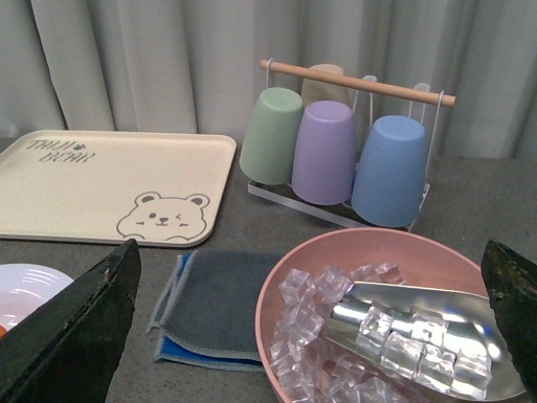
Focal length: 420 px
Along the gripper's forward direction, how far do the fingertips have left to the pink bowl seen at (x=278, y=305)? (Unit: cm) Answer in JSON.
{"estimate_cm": 15.7}

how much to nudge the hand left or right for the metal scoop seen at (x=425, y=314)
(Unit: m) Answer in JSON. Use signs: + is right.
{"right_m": 0.110}

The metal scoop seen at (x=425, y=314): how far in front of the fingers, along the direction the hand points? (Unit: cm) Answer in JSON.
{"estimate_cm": 13.7}

